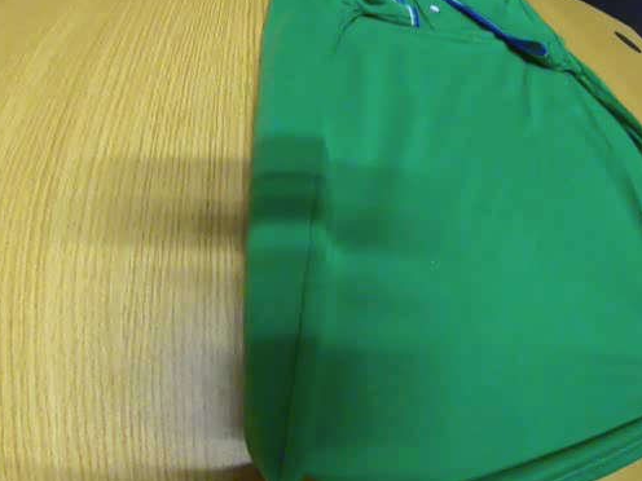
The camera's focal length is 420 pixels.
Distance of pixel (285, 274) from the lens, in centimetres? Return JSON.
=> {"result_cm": 17.6}
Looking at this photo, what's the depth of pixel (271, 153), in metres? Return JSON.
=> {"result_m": 0.201}
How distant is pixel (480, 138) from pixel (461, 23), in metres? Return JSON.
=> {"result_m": 0.172}
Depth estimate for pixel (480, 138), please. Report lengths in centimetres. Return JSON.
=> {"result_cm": 24.4}
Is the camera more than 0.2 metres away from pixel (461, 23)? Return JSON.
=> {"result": true}
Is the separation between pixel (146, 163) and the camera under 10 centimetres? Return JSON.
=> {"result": false}
